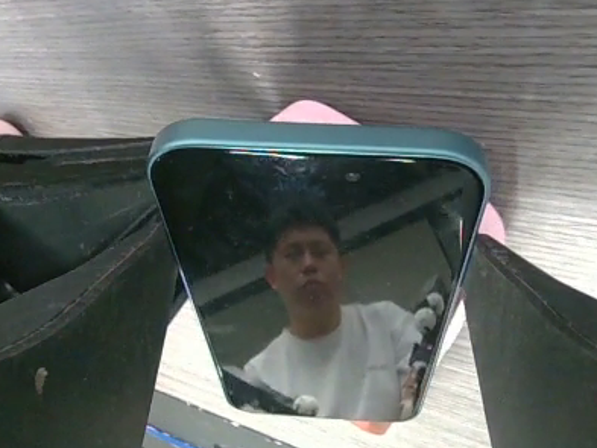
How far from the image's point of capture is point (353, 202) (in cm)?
12.9

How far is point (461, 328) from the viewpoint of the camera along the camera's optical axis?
20.4 centimetres

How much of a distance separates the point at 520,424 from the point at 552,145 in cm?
7.0

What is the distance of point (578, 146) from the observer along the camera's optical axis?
5.48 inches

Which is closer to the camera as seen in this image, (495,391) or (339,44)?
(495,391)

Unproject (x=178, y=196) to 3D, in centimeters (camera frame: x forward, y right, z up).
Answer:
(13.0, -2.6, 0.6)

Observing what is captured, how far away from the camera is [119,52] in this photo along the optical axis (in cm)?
20.2

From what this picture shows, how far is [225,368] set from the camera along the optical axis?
0.624 feet

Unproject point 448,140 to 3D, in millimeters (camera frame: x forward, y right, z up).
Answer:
(120, 31, 17)

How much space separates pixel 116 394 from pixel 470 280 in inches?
3.18

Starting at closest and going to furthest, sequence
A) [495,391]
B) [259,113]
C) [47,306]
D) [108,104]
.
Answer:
[47,306], [495,391], [259,113], [108,104]

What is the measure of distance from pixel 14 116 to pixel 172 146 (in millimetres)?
179

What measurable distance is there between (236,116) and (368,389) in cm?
9.7

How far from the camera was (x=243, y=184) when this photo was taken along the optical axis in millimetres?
126

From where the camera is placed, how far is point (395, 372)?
7.15 inches

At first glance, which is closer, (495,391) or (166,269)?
(495,391)

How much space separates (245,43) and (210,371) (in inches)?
8.38

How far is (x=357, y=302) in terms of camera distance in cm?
15.7

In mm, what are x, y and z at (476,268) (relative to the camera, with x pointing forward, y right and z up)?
(135, 41, -10)

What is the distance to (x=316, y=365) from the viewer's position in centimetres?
18.2

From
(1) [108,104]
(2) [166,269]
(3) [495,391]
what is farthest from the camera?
(1) [108,104]

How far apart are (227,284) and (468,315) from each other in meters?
0.061

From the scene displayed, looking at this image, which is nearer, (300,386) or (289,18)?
(289,18)
